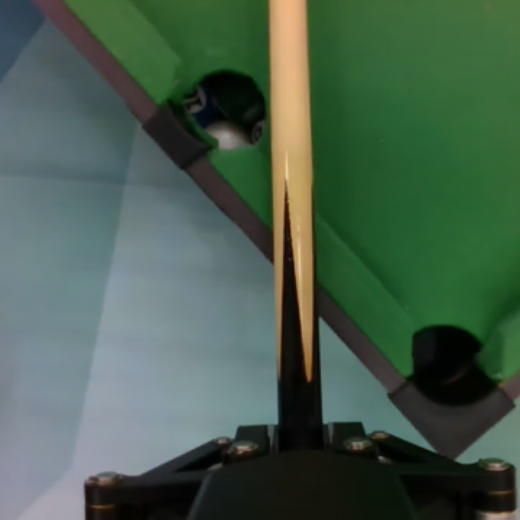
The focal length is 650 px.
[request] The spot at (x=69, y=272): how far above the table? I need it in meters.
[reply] 0.000 meters
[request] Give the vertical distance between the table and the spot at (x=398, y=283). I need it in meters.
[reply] 0.055 meters
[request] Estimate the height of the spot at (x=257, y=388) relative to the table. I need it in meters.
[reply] 0.000 meters
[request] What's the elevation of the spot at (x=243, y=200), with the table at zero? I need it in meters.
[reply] 0.072 meters
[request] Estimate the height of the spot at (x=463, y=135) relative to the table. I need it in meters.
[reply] 0.055 meters
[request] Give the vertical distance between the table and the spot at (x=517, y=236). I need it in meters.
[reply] 0.055 meters
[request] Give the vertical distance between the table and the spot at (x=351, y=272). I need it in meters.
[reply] 0.073 meters
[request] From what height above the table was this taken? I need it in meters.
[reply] 0.341 meters
